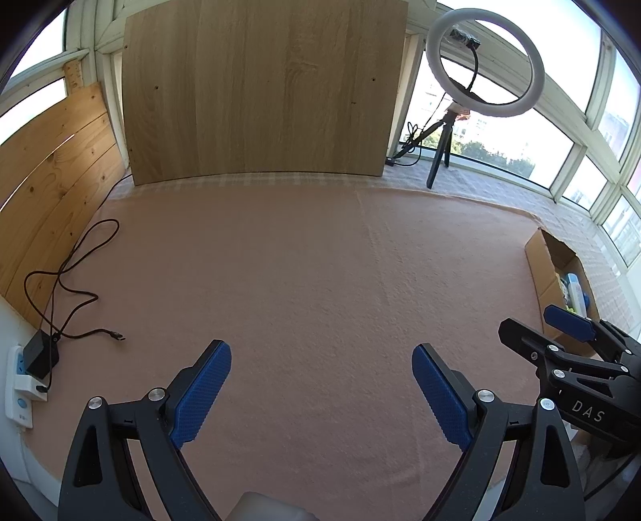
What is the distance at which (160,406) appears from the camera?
5.9 cm

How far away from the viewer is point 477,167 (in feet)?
2.05

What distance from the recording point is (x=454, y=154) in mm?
627

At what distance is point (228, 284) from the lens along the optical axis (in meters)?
0.29

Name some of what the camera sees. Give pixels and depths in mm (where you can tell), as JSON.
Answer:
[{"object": "plank wall", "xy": [48, 176]}, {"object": "black cable", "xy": [60, 273]}, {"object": "power strip", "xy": [24, 380]}, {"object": "wooden board", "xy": [256, 88], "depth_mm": 338}]

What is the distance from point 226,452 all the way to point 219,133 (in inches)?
19.42

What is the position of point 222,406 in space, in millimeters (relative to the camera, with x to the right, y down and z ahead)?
(-97, 131, 203)

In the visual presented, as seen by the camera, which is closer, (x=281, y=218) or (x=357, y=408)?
(x=357, y=408)

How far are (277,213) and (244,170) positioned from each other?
153mm

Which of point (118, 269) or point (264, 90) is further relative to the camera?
point (264, 90)

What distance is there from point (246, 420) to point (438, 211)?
0.47 metres

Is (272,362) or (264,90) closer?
(272,362)

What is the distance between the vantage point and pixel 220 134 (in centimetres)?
38.5

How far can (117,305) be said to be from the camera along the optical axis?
0.24 meters

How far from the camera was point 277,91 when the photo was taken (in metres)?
0.35

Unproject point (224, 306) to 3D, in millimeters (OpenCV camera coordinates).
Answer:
(-114, 39, 272)

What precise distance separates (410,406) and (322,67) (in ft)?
1.73

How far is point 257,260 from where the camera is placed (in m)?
0.32
